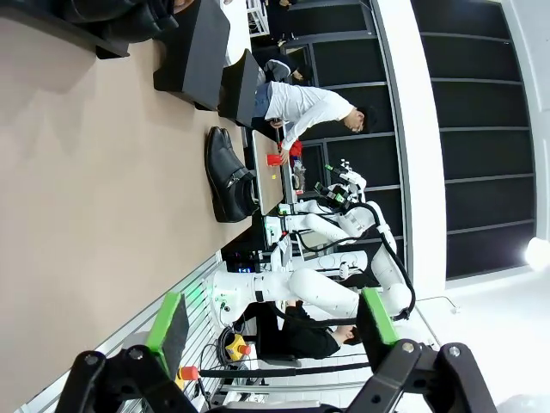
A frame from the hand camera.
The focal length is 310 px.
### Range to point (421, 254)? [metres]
Depth: 4.015m.

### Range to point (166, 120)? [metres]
Depth: 0.600m.

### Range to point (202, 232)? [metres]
Depth: 0.744m.

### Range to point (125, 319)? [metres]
Depth: 0.399m.

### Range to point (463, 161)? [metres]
Depth: 3.747m.

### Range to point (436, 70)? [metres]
Depth: 3.596m.

